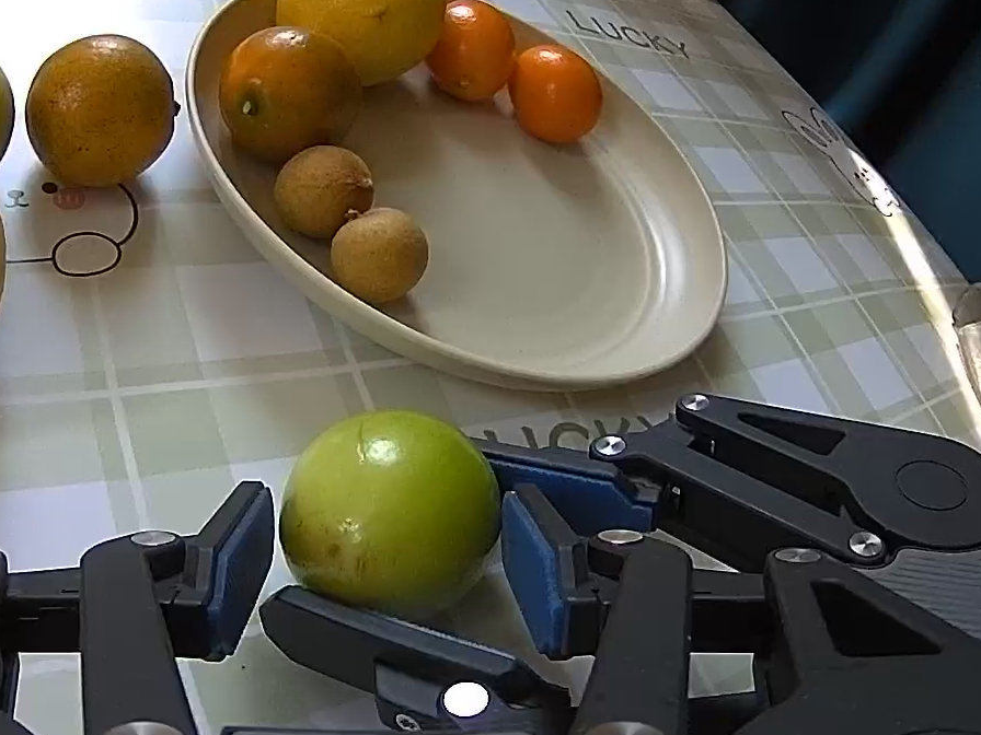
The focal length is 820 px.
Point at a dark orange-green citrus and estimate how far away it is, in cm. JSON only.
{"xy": [290, 91], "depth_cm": 22.2}
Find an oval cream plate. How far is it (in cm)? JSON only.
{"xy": [574, 272], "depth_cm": 27.0}
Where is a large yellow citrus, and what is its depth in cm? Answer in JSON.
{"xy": [359, 8], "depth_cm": 24.9}
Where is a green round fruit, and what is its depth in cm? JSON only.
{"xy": [388, 524], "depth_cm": 13.8}
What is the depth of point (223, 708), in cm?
15.0
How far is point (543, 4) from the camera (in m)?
0.416
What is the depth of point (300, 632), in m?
0.135
